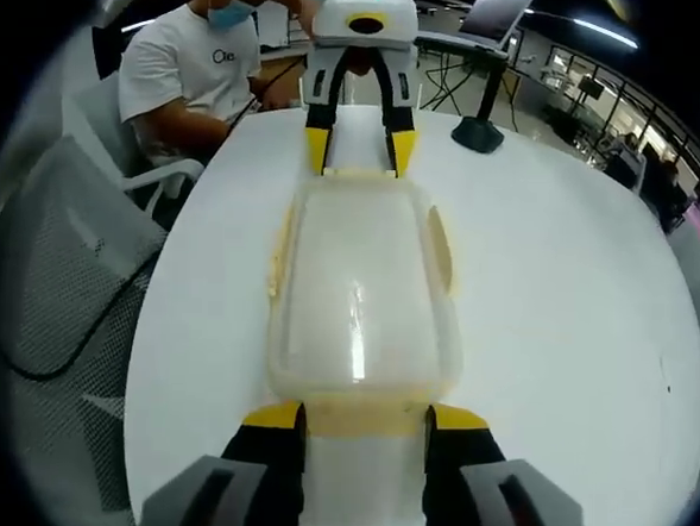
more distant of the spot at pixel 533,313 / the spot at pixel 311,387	The spot at pixel 533,313
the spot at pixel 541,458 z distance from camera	8.9 centimetres
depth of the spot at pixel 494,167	26.4 centimetres
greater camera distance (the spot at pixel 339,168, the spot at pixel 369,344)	The spot at pixel 339,168
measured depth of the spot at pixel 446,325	14.8 centimetres
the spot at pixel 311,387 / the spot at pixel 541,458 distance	16.3 centimetres
